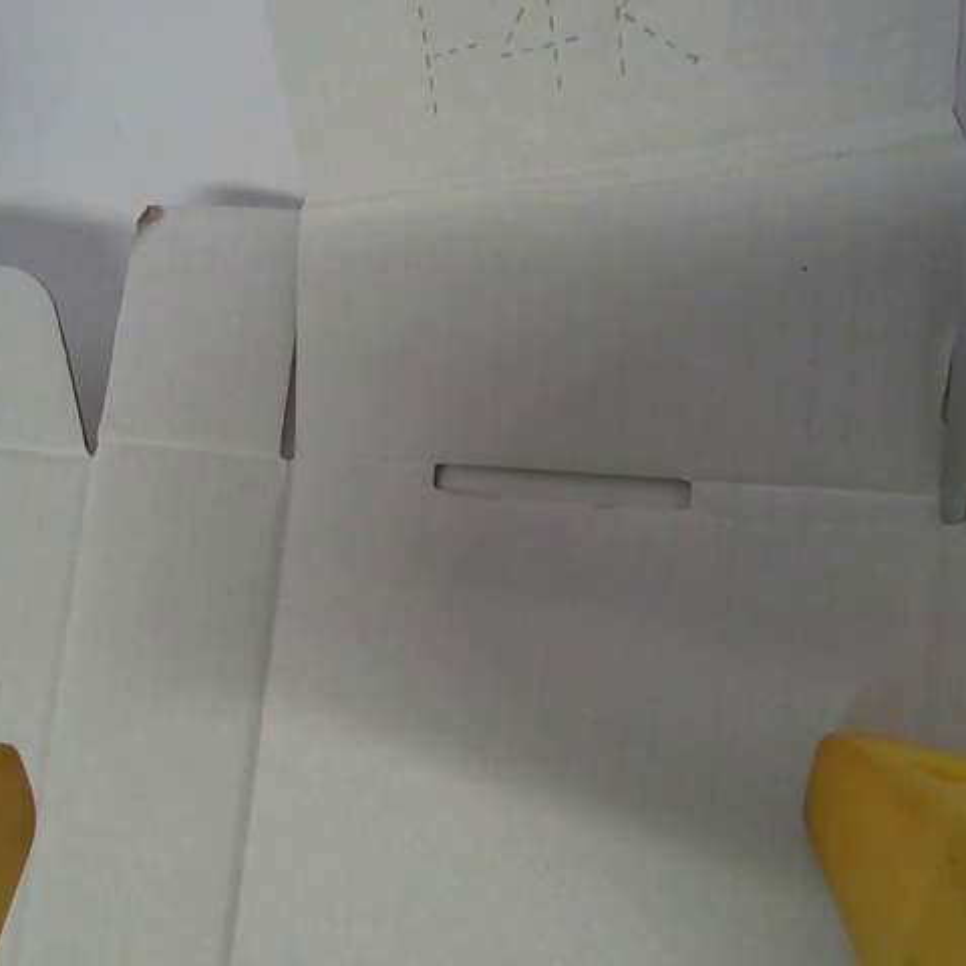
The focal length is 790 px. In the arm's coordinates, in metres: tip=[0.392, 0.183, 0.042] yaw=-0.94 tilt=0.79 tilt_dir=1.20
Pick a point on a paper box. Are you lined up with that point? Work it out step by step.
Paper box: at (566, 665)
Where the gripper would land if it went straight down: (494, 753)
Error right in the image ≈ 0.011 m
Error up in the image ≈ 0.013 m
Image right, in the arm's axes = (cos(yaw), sin(yaw)) = (cos(-0.94), sin(-0.94)) = (0.590, -0.808)
Image up, in the arm's axes = (-sin(yaw), cos(yaw)) = (0.808, 0.590)
Move = error right × image right + error up × image up = 0.011 × (0.590, -0.808) + 0.013 × (0.808, 0.590) = (0.017, -0.001) m
New position = tip + move = (0.392, 0.183) + (0.017, -0.001) = (0.409, 0.182) m
Distance to move = √(0.017² + (-0.001)²) = 0.017 m
Lined up (within 0.02 m)? 0.017 < 0.02, so yes
